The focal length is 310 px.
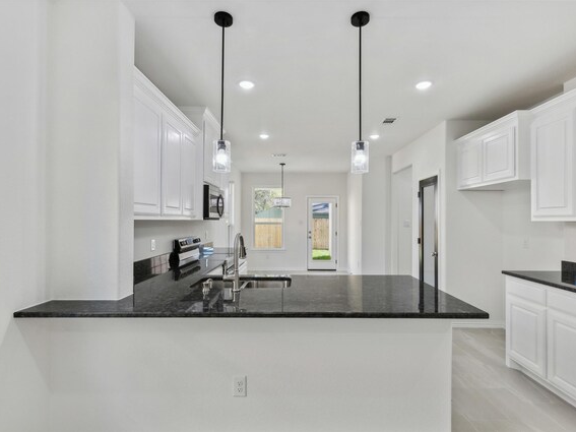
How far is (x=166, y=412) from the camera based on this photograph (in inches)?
67.5

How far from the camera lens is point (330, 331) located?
5.63 feet

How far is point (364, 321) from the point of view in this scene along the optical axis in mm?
1712

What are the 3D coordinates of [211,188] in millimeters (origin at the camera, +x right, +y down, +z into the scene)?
(-897, -323, 3675)

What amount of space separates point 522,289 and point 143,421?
9.93 feet

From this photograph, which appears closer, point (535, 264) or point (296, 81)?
point (296, 81)

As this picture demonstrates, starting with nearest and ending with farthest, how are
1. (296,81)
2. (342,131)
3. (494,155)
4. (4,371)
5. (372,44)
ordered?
(4,371)
(372,44)
(296,81)
(494,155)
(342,131)

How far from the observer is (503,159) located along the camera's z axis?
3.12 meters

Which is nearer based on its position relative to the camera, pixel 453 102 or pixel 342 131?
pixel 453 102

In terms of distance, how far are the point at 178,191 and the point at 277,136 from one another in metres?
2.15

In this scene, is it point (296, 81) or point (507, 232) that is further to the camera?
point (507, 232)

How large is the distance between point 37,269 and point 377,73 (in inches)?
107

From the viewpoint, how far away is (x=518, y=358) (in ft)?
8.91

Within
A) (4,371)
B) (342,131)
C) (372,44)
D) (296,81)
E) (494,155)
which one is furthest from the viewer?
(342,131)

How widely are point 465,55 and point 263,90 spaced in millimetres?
1681

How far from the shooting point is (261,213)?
26.7ft

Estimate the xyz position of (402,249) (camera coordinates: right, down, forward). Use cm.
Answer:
(217, 63, 588)

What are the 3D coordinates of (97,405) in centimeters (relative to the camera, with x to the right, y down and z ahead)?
(-104, 103, 170)

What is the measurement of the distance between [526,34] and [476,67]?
45 centimetres

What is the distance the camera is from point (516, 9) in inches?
72.4

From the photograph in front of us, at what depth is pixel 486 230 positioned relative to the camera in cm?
385

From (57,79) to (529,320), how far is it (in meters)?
3.78

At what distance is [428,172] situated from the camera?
14.6 feet
